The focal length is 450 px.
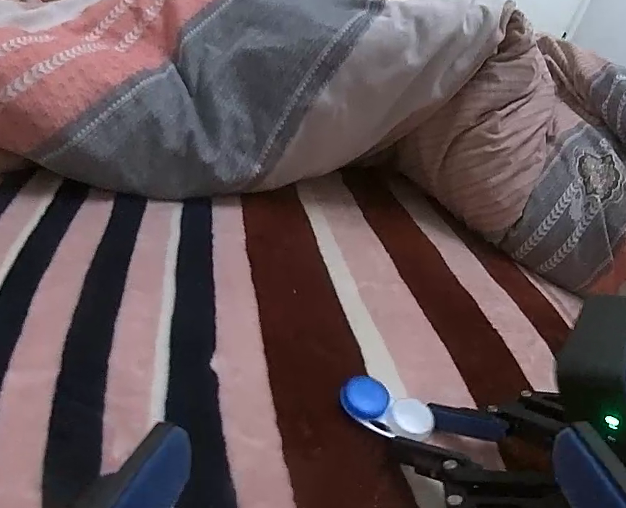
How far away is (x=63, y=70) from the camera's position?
35.4 centimetres

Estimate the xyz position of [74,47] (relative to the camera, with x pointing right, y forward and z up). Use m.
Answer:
(-0.254, 0.378, 0.218)

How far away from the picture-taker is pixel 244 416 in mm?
249

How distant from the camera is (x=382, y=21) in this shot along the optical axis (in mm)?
444

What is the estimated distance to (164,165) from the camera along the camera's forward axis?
1.409 feet

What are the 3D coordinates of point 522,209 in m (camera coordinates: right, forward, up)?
(0.271, 0.532, 0.063)

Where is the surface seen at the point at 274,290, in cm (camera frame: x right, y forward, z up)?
(-3.2, 37.0, -3.0)

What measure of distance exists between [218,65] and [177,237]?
0.20 meters

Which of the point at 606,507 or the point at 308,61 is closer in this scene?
the point at 606,507

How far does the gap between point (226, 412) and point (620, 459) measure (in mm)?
210

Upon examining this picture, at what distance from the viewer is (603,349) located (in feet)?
0.48

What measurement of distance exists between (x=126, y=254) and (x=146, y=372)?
13.4 centimetres

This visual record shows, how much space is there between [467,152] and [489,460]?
394 millimetres

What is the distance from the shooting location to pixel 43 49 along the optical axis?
345mm

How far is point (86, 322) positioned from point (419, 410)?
23.4 cm

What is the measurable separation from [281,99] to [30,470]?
40.4 centimetres

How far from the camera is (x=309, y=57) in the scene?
444 millimetres

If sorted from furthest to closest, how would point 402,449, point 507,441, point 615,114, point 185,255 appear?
1. point 615,114
2. point 185,255
3. point 507,441
4. point 402,449

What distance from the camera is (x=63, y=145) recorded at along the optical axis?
0.37m

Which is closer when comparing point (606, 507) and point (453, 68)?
point (606, 507)

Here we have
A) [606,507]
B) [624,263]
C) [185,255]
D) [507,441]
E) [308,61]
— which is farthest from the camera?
[624,263]

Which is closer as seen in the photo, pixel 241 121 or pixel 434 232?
pixel 241 121

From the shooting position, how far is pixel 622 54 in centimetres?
204.0
